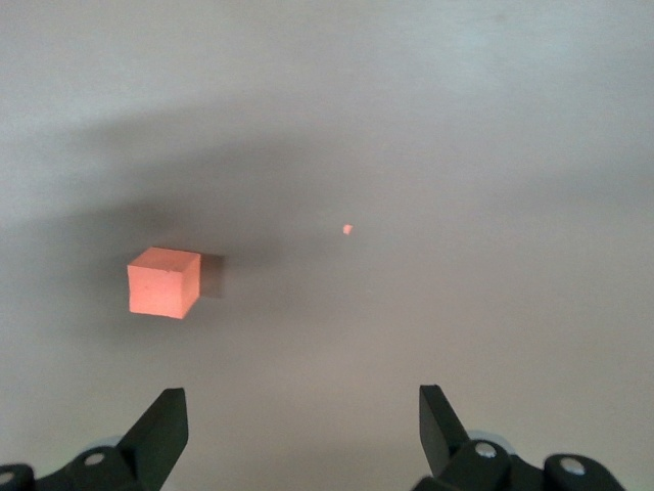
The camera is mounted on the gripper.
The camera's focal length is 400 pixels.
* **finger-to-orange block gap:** 31.5cm
